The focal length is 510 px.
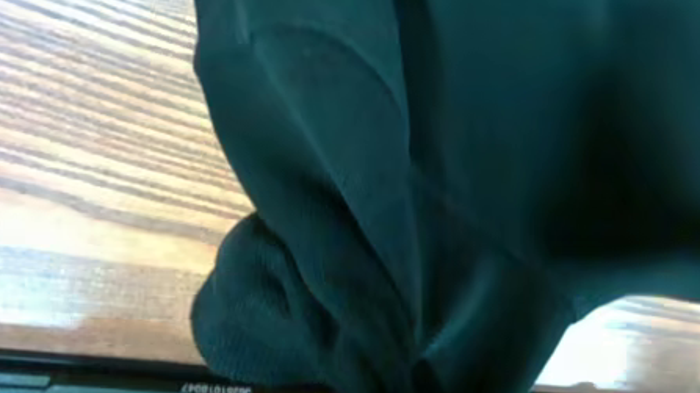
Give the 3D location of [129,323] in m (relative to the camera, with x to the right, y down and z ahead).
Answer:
(-0.140, 0.081, 0.338)

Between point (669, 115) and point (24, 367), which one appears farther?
point (24, 367)

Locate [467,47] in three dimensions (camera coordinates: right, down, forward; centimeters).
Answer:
(5.5, -7.0, 23.4)

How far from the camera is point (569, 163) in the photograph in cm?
26.0

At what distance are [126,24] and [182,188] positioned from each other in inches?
3.48

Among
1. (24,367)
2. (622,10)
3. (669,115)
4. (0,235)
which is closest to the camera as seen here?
(622,10)

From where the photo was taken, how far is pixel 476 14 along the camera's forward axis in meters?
0.228

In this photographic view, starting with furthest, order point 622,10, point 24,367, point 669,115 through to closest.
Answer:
1. point 24,367
2. point 669,115
3. point 622,10

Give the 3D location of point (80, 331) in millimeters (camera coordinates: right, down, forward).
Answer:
(-170, 86, 338)

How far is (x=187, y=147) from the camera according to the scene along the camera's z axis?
0.276 metres

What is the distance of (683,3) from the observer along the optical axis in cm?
23.5

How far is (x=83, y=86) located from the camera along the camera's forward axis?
255mm

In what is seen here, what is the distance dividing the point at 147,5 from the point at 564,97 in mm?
202

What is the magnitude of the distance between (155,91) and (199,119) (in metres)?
0.024

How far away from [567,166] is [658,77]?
65 mm

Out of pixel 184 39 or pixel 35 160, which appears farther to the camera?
pixel 35 160

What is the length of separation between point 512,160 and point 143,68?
0.186 m

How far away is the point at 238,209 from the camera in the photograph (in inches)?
11.78

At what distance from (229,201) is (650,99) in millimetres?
236

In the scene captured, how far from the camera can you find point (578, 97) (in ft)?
0.819

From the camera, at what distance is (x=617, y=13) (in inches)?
9.28

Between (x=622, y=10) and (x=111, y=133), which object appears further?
(x=111, y=133)

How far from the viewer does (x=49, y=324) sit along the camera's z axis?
0.332 metres
